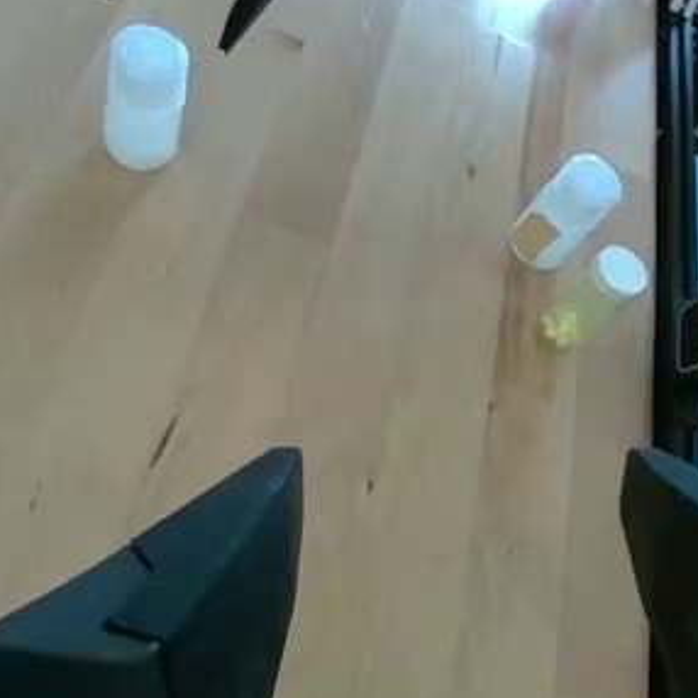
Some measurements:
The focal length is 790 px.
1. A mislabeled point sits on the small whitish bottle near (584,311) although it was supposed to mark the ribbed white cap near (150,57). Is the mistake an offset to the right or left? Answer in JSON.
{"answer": "right"}
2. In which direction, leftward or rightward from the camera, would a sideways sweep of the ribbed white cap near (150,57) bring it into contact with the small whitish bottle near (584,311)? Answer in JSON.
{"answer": "rightward"}
